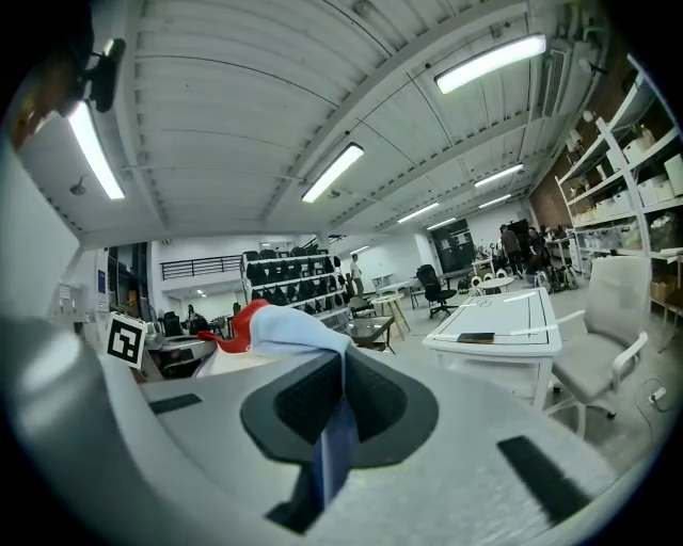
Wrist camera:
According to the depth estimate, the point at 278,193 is 2.48 m from the camera.
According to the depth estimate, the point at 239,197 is 2.31 m from the camera.
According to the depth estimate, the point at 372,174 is 2.68 m from the camera.
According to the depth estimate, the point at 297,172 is 1.97 m from the camera.
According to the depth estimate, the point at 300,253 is 3.25 m from the camera.
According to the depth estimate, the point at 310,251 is 3.44 m from the camera.
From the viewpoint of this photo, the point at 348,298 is 3.71 m away.
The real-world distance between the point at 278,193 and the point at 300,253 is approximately 1.25 m.
